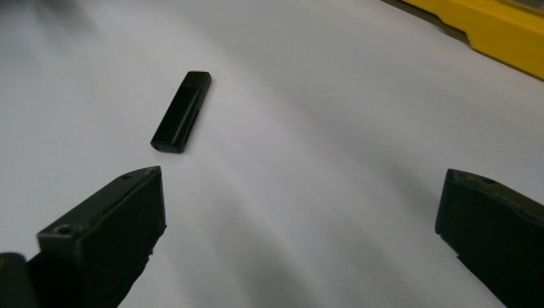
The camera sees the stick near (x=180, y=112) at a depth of 165 millimetres.
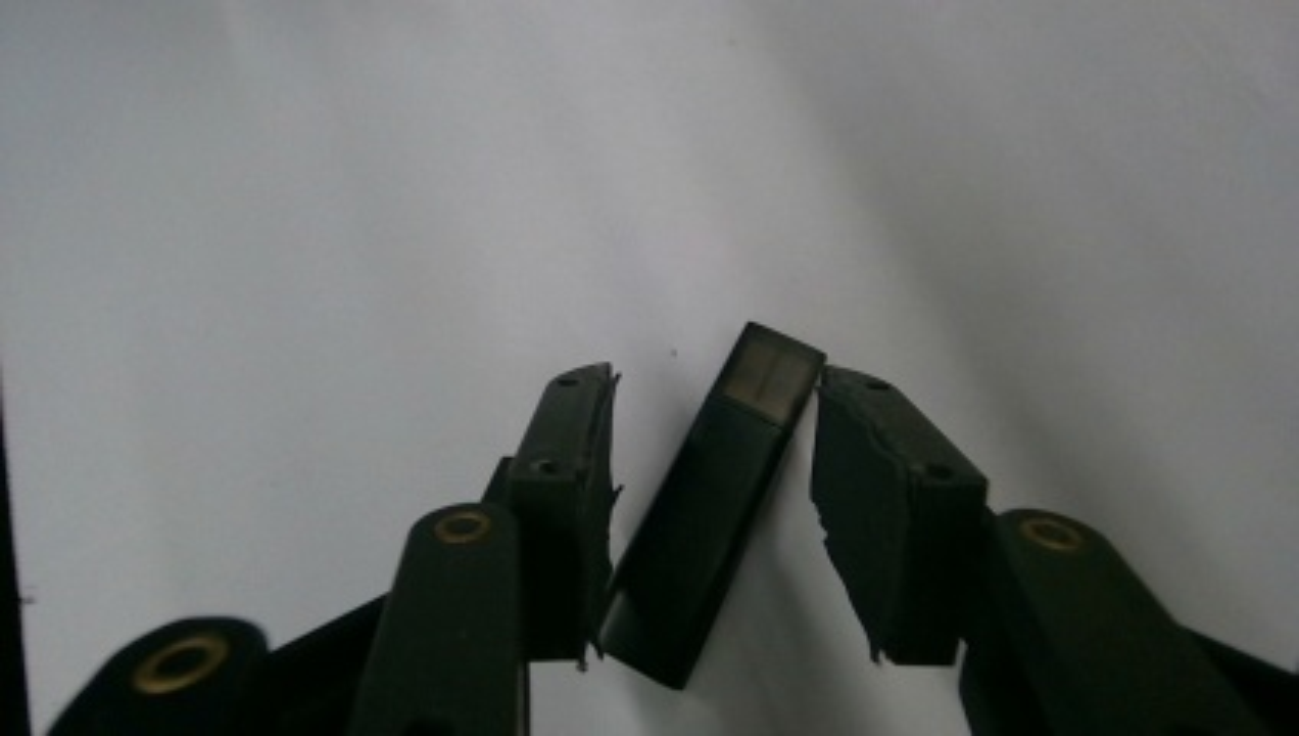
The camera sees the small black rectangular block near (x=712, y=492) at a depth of 109 millimetres.
